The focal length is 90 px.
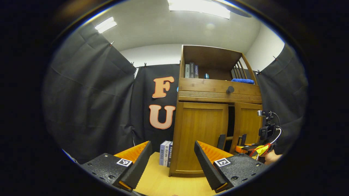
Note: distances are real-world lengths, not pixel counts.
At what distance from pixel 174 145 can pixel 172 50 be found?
7.059 feet

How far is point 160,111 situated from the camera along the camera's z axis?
0.97 m

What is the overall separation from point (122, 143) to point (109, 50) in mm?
1112

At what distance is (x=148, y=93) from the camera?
103.6cm

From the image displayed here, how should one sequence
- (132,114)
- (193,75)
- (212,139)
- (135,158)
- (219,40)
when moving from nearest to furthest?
1. (135,158)
2. (212,139)
3. (193,75)
4. (132,114)
5. (219,40)

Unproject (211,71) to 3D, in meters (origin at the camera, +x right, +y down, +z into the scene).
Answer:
(0.434, -0.362, 0.884)

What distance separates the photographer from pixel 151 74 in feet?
3.63

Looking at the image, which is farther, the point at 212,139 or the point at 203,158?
the point at 212,139

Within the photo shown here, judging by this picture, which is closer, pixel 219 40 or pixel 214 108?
pixel 214 108

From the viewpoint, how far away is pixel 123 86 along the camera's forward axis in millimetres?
872

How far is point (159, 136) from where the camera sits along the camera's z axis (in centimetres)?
91.7

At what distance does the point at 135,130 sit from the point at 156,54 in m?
1.94

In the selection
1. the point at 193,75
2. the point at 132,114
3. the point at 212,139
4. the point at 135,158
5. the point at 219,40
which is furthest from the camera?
the point at 219,40

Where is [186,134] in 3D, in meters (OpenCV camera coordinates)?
(0.061, 0.203, 0.395)

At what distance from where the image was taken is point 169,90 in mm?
997

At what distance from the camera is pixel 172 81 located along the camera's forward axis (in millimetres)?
1020

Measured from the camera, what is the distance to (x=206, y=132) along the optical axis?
0.39 metres

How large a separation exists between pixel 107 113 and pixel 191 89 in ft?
2.43

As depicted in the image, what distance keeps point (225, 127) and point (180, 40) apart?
2.39 m

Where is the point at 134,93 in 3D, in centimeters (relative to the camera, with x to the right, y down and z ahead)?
(-49.8, -8.4, 102.7)

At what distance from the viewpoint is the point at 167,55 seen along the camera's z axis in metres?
1.77

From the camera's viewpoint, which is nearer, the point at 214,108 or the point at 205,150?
the point at 205,150

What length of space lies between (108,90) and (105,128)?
0.39 metres
